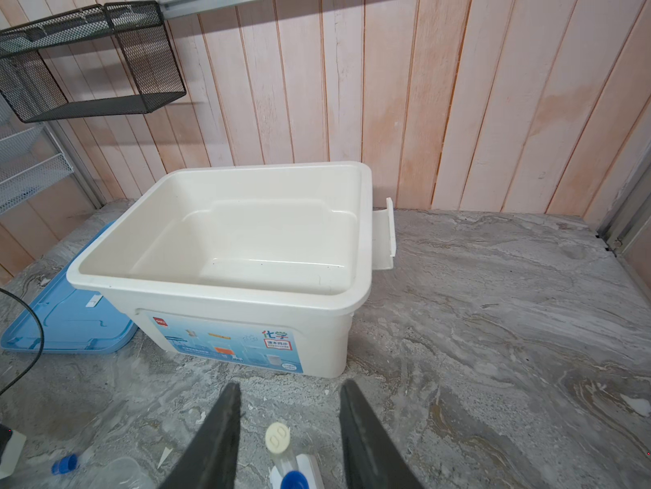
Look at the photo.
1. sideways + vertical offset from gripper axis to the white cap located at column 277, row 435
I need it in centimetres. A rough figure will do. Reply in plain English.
The offset is 1 cm to the left and 8 cm down.
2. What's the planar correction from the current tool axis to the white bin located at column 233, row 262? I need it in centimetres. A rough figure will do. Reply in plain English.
To line the gripper up with the white bin located at column 233, row 262 in its own frame, it should move 10 cm to the left and 18 cm down.
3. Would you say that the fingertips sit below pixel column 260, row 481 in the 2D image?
No.
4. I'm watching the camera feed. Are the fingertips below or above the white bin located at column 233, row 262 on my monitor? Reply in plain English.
The fingertips appear below the white bin located at column 233, row 262 in the image.
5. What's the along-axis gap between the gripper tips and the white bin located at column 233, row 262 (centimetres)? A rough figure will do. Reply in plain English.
38 cm more.
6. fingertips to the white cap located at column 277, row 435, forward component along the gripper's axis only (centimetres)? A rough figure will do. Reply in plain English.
The white cap located at column 277, row 435: 3 cm.
